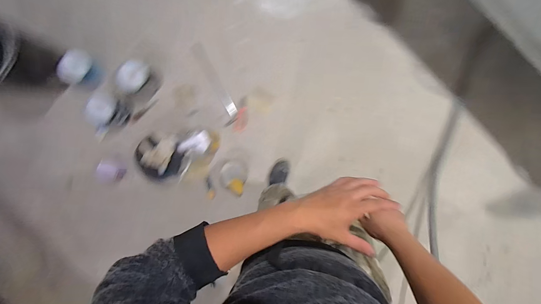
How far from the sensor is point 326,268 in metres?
0.385

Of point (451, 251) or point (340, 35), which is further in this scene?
point (451, 251)

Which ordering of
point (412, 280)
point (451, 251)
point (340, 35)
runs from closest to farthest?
point (412, 280) → point (340, 35) → point (451, 251)

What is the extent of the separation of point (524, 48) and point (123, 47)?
2045 millimetres

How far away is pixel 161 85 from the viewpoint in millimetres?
1325

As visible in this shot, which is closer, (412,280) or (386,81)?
(412,280)

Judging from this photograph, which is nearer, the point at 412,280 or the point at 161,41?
the point at 412,280

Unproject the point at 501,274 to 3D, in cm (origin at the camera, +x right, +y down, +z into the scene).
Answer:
(126.7, 66.9, 130.1)

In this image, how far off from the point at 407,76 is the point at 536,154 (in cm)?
116.0

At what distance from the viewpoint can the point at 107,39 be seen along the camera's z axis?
4.371ft

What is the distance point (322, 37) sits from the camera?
1.213 metres

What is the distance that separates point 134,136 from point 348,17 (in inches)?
50.72

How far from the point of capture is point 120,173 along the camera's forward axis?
1.360 meters

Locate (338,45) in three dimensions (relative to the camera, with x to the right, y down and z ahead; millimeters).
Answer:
(348, -548, 1219)

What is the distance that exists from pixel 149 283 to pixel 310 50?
1.234 meters

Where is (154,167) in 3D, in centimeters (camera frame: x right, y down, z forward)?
(-58.6, 8.1, 119.9)

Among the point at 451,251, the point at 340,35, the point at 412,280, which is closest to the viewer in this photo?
the point at 412,280

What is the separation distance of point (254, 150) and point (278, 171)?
177 millimetres

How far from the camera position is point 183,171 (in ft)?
4.412

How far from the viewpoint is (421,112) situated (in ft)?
4.100

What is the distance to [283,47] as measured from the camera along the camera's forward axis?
1267 mm

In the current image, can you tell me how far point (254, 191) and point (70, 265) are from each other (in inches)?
47.11

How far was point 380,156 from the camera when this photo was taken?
126.4 cm
